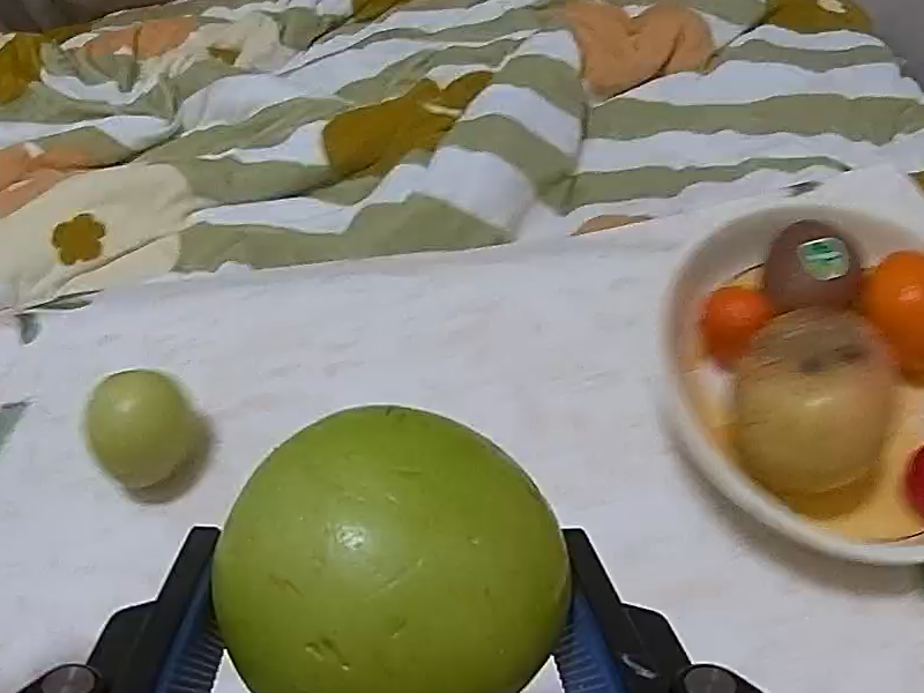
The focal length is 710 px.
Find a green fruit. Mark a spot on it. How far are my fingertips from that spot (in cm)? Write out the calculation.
Where the fingertips would meet: pixel (387, 564), depth ≈ 12.9 cm
Green fruit: pixel (390, 561), depth ≈ 8.4 cm
Ahead = object depth − fingertip depth = 8.4 − 12.9 = -4.5 cm
Right of the fingertips ≈ 0.0 cm
Down from the fingertips ≈ -1.3 cm
Straight-line distance = √(ahead² + right² + down²) = √((-4.5)² + 0.0² + (-1.3)²) = 4.7 cm
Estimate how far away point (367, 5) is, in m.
1.03
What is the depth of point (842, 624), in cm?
22.2
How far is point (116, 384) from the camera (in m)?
0.31
